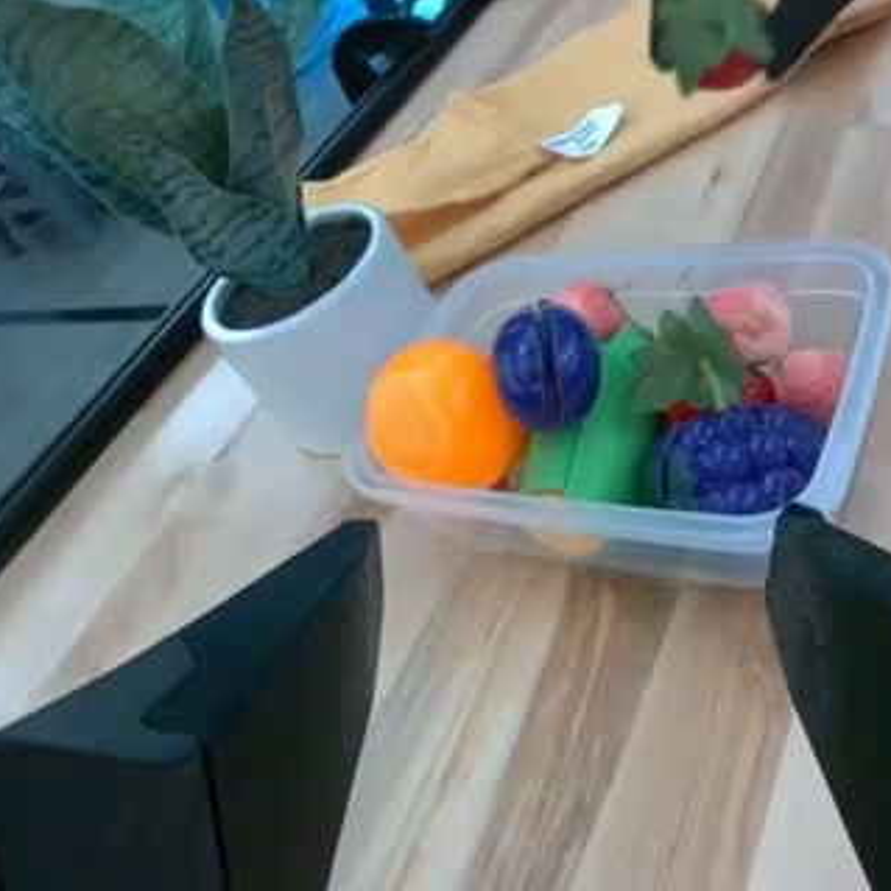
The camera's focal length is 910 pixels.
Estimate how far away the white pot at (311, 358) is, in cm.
39.8
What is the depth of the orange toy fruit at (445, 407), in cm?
30.1
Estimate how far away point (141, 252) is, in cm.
323.2
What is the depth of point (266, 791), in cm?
6.8
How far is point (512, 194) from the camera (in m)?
0.506
